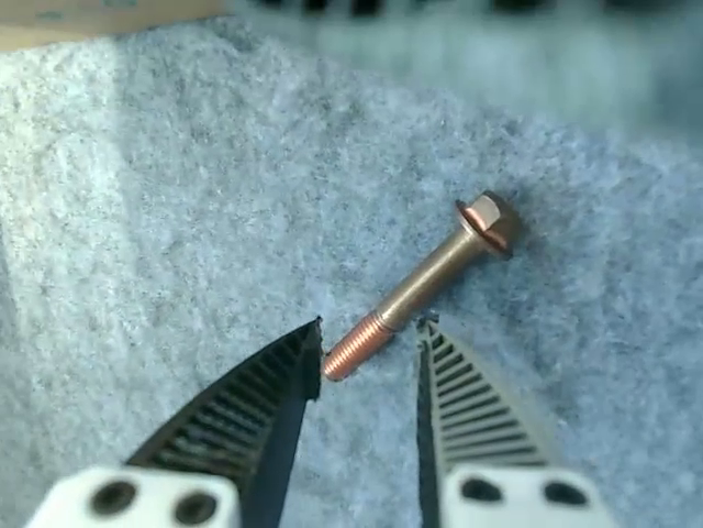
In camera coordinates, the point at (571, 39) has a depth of 12.0 cm.
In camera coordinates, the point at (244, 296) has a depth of 16.7 cm.
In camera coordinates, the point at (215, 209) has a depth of 16.3 cm.
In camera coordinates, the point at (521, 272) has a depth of 13.6 cm.
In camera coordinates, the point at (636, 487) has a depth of 13.9 cm.
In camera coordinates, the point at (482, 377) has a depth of 10.5 cm.
